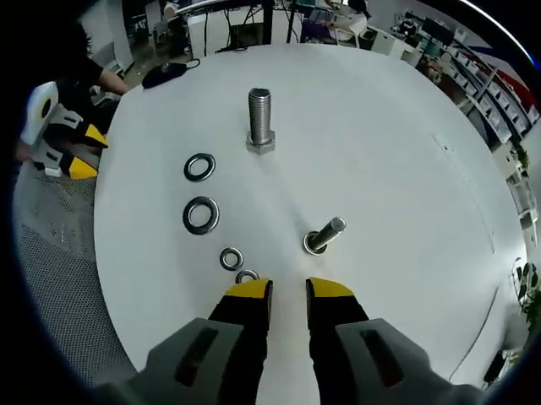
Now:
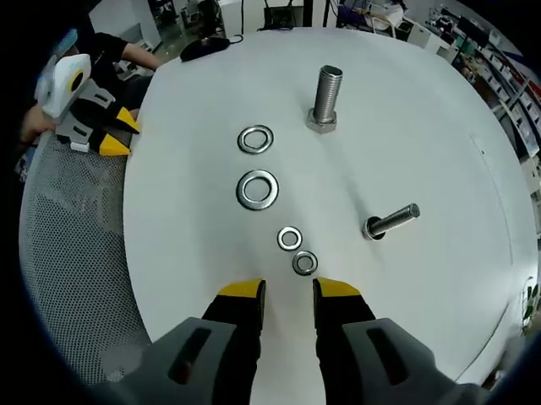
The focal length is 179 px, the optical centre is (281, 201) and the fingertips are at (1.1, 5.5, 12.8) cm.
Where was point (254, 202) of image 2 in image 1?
[198, 227]
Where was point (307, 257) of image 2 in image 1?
[249, 275]
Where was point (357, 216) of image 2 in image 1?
[297, 233]
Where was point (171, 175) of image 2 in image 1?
[131, 205]
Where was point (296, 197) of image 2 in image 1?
[236, 219]
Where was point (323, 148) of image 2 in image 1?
[262, 169]
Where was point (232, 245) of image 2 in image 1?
[182, 267]
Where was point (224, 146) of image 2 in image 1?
[173, 175]
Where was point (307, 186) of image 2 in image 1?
[246, 207]
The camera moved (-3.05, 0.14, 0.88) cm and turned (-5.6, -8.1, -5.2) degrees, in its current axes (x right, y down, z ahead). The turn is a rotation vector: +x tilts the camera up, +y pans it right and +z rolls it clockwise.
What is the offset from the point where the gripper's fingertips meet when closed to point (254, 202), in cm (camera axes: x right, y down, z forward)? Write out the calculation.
In image 1: (198, 227)
Lens distortion: too large to triangulate
Depth ≈ 14.5 cm
Right of the camera = (x - centre x) · depth / focal length = (254 - 281) · 14.5 / 179 = -2.2 cm
Down from the camera = (y - centre y) · depth / focal length = (202 - 201) · 14.5 / 179 = 0.1 cm
Offset = (right, down, depth) - fingertips = (-2.2, 0.1, 14.5) - (1.1, 5.5, 12.8) = (-3.3, -5.4, 1.7) cm
Is that point where the fingertips would close? no
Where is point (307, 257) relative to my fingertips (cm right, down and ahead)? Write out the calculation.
In image 1: (249, 275)
Lens distortion: too large to triangulate
Depth ≈ 13.0 cm
Right of the camera ≈ 2.0 cm
Down from the camera ≈ 4.3 cm
Offset = (right, down, depth) - fingertips = (2.0, 4.3, 13.0) - (1.1, 5.5, 12.8) = (0.9, -1.2, 0.2) cm
Is that point where the fingertips would close? maybe
